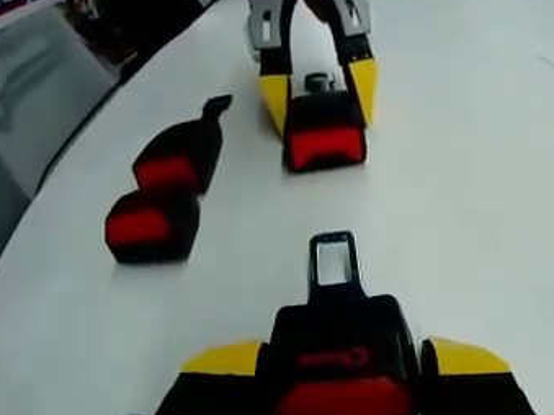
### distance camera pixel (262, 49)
235 mm.

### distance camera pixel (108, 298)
177 mm.

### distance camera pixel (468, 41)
348 mm.

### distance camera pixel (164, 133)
251 mm.

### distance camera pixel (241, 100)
332 mm.

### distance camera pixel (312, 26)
509 mm.

